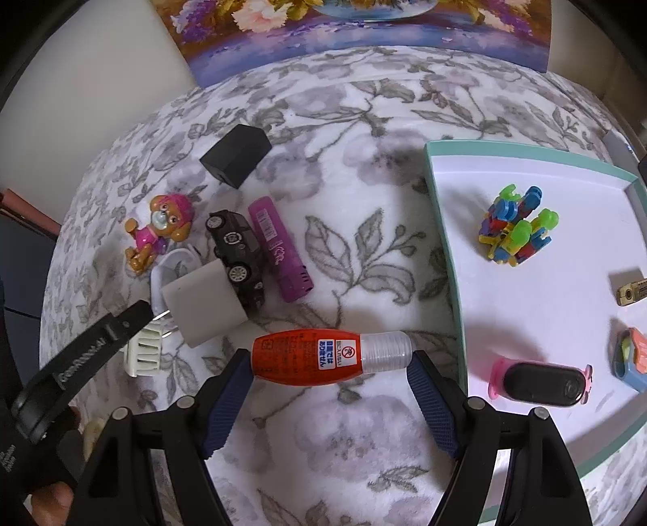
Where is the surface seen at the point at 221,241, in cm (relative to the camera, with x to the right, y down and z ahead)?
(-6.5, -2.7, 14.2)

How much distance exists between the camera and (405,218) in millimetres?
152

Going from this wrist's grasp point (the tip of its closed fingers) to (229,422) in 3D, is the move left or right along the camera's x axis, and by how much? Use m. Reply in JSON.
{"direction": "left", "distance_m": 0.039}

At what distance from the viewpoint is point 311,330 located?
0.112 metres

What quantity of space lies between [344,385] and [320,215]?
111 mm

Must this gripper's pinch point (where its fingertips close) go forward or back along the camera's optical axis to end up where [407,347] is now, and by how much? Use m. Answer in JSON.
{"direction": "back", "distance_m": 0.025}

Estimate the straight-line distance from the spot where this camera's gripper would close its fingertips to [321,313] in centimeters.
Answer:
2.8

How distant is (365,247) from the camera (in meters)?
0.153

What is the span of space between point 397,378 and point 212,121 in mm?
336

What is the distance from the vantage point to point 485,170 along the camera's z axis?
0.143 m

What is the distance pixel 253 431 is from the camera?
5.42 inches

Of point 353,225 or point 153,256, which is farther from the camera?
point 153,256

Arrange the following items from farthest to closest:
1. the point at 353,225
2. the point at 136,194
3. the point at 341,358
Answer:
1. the point at 136,194
2. the point at 353,225
3. the point at 341,358

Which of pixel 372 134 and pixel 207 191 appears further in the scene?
pixel 207 191

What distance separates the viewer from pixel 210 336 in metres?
0.132

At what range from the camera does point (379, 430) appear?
0.123 meters

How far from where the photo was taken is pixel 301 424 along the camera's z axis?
0.437 feet

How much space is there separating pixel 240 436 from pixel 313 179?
192 millimetres

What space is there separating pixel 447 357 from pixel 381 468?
77mm

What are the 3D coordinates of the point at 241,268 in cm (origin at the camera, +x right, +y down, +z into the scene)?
(-4.9, -1.0, 13.5)

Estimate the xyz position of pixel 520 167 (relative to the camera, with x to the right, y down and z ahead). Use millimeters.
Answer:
(148, -90, 132)

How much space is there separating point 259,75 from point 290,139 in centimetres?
19.4

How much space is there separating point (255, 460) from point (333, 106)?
0.298 meters

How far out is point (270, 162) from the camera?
0.191 m

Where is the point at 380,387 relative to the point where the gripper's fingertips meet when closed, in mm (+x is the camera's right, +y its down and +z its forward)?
(28, 21, 1)

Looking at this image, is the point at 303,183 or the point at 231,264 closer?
the point at 231,264

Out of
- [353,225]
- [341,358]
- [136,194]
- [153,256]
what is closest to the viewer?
[341,358]
